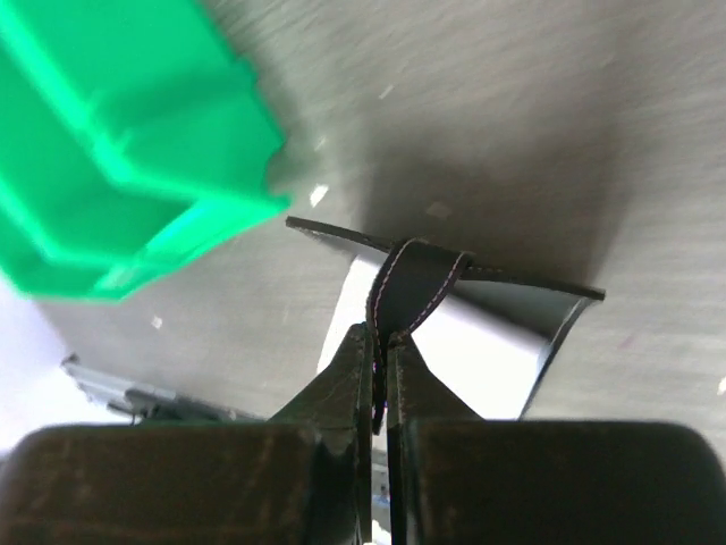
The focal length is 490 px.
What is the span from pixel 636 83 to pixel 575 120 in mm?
20

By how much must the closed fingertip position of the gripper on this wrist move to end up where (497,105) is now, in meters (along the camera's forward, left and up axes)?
(0.013, -0.039, 0.076)

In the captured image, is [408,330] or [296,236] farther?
[296,236]

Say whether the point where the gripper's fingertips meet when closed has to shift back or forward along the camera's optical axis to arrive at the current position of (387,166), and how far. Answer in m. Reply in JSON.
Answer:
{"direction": "forward", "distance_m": 0.055}

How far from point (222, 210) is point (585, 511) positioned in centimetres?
20.4

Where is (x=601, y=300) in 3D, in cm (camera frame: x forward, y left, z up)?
(17.8, -9.0, -1.0)

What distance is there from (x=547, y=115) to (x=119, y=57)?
149 mm

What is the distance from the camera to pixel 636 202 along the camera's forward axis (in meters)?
0.152

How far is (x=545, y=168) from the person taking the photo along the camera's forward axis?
0.164 meters

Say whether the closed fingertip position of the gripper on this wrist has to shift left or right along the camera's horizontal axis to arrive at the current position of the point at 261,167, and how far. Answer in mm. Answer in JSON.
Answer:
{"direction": "left", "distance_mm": 49}

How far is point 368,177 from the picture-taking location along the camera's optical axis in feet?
0.698

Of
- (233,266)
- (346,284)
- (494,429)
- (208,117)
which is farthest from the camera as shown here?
(233,266)

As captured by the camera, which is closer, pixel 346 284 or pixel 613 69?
pixel 613 69

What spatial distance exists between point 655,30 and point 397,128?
0.092 meters

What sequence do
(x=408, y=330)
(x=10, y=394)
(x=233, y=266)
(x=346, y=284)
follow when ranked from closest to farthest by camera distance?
(x=408, y=330), (x=346, y=284), (x=233, y=266), (x=10, y=394)

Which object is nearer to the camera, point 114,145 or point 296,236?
point 114,145

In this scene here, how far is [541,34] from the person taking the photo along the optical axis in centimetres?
14.2

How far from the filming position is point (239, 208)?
0.200m

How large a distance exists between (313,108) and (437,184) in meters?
0.063

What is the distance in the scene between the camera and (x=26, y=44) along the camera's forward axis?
159 millimetres

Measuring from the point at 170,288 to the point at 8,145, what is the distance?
16.6 cm

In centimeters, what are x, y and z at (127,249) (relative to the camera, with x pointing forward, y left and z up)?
(26.8, 12.5, 1.2)

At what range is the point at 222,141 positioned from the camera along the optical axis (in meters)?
0.201

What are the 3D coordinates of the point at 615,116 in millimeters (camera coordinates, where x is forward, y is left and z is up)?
(143, -76, 47)

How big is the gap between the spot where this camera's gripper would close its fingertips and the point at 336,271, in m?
0.116

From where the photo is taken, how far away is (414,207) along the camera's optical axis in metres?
0.207

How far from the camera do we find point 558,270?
0.183 m
